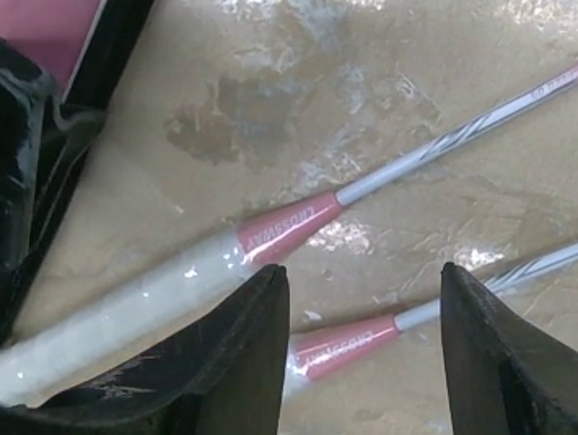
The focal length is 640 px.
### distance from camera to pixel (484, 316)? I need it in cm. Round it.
10

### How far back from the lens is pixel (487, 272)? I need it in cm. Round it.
26

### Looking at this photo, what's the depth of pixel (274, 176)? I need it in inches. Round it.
11

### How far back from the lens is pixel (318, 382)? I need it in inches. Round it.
12

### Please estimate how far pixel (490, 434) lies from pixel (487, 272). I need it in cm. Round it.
18

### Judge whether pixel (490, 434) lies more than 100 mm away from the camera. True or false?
False.

